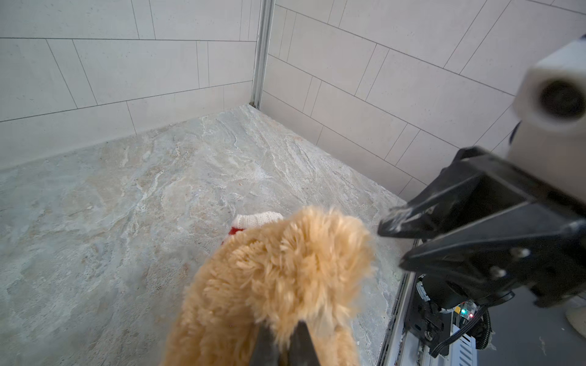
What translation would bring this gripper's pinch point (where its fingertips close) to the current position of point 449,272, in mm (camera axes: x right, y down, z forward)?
(117, -1, 47)

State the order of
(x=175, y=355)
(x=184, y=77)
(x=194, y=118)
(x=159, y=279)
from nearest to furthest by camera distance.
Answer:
(x=175, y=355), (x=159, y=279), (x=184, y=77), (x=194, y=118)

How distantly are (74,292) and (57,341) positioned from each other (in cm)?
5.7

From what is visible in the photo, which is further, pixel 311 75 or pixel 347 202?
pixel 311 75

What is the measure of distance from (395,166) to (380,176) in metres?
0.056

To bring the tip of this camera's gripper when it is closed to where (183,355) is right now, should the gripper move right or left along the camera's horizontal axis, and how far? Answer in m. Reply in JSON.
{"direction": "left", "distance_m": 0.046}

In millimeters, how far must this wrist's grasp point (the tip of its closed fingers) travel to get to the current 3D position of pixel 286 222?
39

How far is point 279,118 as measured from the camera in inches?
33.35

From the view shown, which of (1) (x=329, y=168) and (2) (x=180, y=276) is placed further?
(1) (x=329, y=168)

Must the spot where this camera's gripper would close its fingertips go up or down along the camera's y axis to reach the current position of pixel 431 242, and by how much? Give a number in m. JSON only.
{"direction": "up", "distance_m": 0.022}

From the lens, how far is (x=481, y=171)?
144 mm

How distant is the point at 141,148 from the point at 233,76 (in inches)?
15.71

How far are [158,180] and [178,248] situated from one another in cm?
17.8

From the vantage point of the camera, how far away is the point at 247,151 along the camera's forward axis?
1.996 ft

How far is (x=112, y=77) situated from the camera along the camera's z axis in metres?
0.473

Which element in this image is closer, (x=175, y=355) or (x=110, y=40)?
(x=175, y=355)

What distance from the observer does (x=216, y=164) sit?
539 mm

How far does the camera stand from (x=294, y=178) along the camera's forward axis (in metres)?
0.570

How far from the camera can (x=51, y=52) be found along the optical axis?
1.263 ft

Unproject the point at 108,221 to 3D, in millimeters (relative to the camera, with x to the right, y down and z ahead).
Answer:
(-316, 44, 372)

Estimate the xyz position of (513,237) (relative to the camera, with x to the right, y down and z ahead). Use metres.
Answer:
(0.129, 0.022, 0.114)

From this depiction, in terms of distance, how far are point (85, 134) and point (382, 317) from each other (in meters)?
0.741

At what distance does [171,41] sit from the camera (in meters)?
0.527

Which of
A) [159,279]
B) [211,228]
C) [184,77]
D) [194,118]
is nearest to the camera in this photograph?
[159,279]

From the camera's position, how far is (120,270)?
1.054 feet

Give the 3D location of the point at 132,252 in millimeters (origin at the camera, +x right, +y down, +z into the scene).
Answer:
(-252, 91, 344)

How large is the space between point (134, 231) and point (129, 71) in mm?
374
